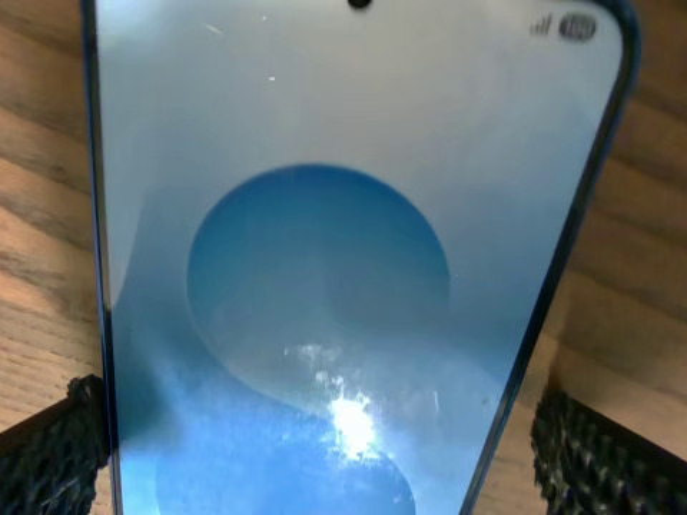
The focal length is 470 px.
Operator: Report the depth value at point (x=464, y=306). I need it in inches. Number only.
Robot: 3.3
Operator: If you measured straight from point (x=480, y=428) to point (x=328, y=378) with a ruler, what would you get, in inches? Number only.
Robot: 1.3
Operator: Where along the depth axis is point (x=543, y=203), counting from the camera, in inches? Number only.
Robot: 3.1
